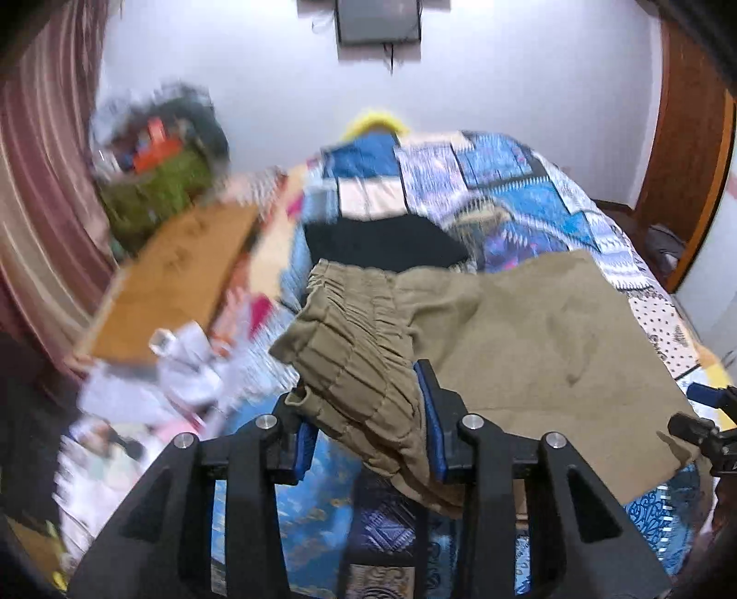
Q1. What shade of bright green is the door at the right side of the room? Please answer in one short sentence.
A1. The door is not green; it is brown.

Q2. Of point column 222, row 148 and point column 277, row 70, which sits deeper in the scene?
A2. point column 222, row 148

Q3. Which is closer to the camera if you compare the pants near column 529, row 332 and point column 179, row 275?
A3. the pants near column 529, row 332

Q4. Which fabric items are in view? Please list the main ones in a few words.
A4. Khaki garment, patchwork bedspread, black cloth, striped curtain

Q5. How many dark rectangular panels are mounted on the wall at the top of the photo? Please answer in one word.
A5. One

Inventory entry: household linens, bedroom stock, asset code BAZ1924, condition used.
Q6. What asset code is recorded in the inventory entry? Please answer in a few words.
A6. Asset code BAZ1924

